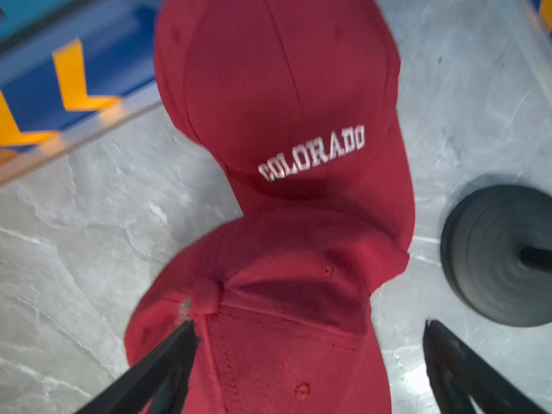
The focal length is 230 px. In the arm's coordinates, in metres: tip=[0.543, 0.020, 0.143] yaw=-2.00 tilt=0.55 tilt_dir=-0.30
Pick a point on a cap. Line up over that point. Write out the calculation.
Cap: pixel (276, 281)
Where the gripper would land: (315, 309)
Error right in the image ≈ -0.021 m
Error up in the image ≈ 0.014 m
Image right, in the arm's axes = (cos(yaw), sin(yaw)) = (cos(-2.00), sin(-2.00)) = (-0.416, -0.909)
Image up, in the arm's axes = (-sin(yaw), cos(yaw)) = (0.909, -0.416)
Move = error right * image right + error up * image up = -0.021 * (-0.416, -0.909) + 0.014 * (0.909, -0.416) = (0.021, 0.013) m
Target = tip + move = (0.543, 0.020) + (0.021, 0.013) = (0.564, 0.033) m
Distance to move = sqrt(0.021^2 + 0.013^2) = 0.025 m
Lined up before moving (within 0.02 m)? 0.025 >= 0.02, so no
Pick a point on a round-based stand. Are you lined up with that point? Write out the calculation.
Round-based stand: pixel (504, 219)
Where the gripper would land: (315, 309)
Error right in the image ≈ 0.154 m
Error up in the image ≈ 0.046 m
Image right, in the arm's axes = (cos(yaw), sin(yaw)) = (cos(-2.00), sin(-2.00)) = (-0.416, -0.909)
Image up, in the arm's axes = (-sin(yaw), cos(yaw)) = (0.909, -0.416)
Move = error right * image right + error up * image up = 0.154 * (-0.416, -0.909) + 0.046 * (0.909, -0.416) = (-0.022, -0.159) m
Target = tip + move = (0.543, 0.020) + (-0.022, -0.159) = (0.521, -0.139) m
Distance to move = sqrt((-0.022)^2 + (-0.159)^2) = 0.161 m
Lined up (within 0.02 m)? 0.161 >= 0.02, so no
